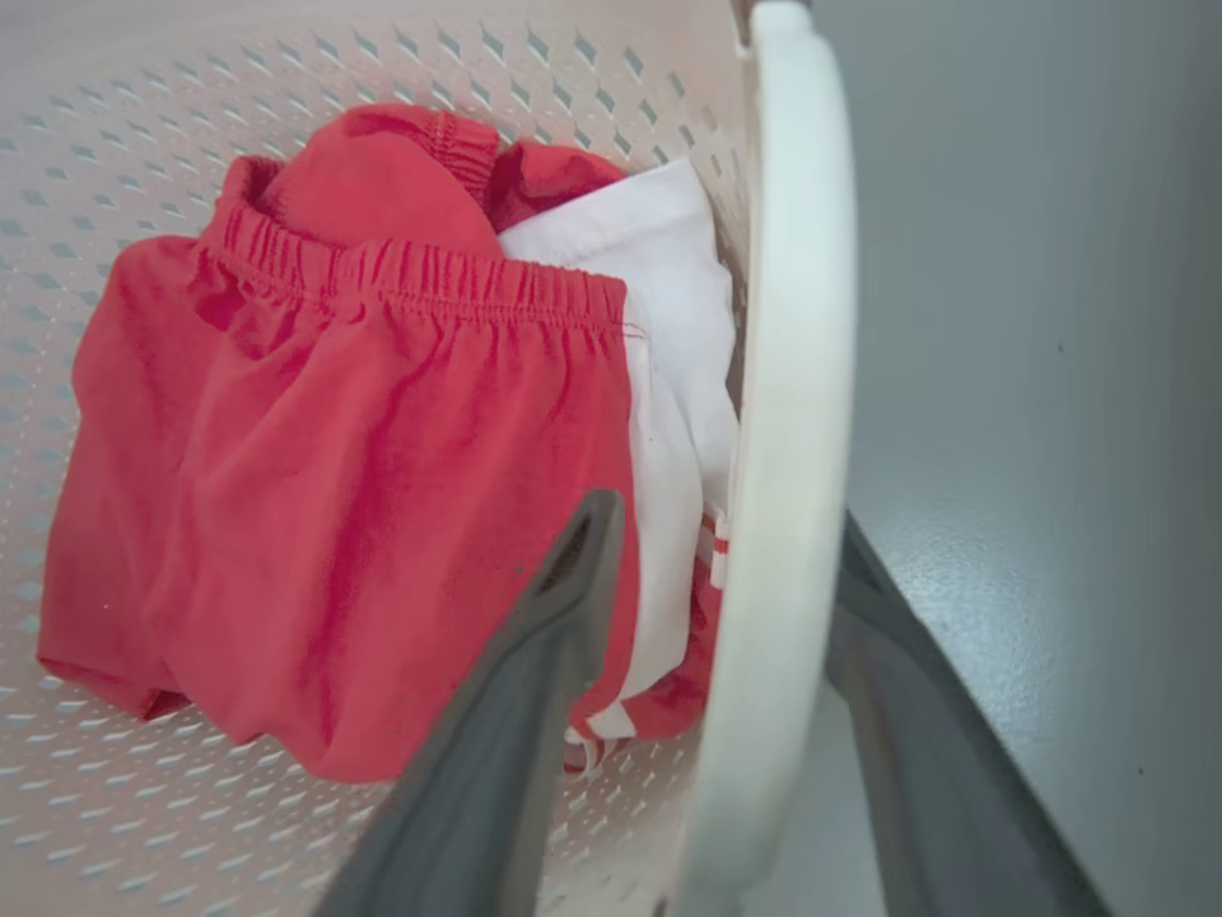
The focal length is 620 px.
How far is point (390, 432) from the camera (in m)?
0.149
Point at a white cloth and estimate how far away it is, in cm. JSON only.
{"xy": [632, 233], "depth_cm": 16.6}
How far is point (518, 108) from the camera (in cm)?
16.8
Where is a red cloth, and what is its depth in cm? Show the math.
Pixel: (355, 390)
Endpoints: (325, 775), (380, 113)
Apparent span = sqrt((380 - 325)**2 + (775 - 113)**2) = 664 px
Actual span ~ 17.1 cm
Depth = focal length * actual span / apparent span = 620 * 17.1 / 664 = 16.0 cm
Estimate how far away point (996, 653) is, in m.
0.187
